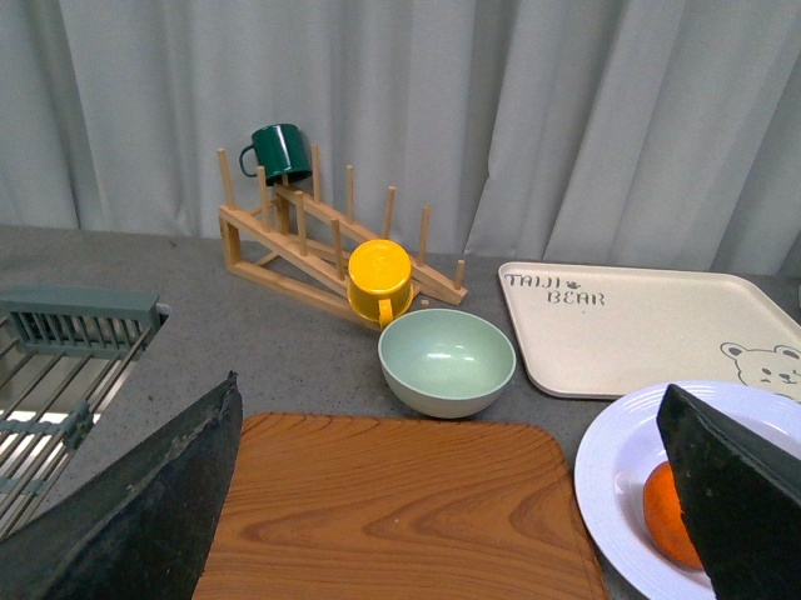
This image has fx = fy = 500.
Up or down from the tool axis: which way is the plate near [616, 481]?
Down.
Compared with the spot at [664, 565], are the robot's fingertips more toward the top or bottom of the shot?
Top.
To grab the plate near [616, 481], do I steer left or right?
Right.
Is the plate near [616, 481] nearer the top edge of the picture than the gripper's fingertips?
No.
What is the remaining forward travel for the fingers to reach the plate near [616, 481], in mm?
About 209 millimetres.
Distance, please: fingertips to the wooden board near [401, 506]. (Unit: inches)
About 13.1 inches.
